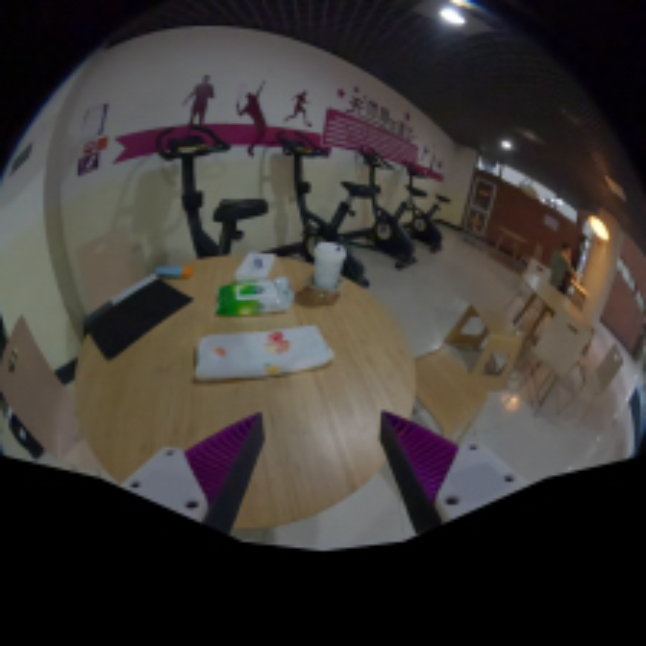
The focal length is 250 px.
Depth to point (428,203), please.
roughly 514.6 centimetres
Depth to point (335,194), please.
roughly 303.9 centimetres
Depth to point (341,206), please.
roughly 203.4 centimetres
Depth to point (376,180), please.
roughly 347.1 centimetres
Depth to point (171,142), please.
roughly 112.5 centimetres
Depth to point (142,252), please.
roughly 169.7 centimetres
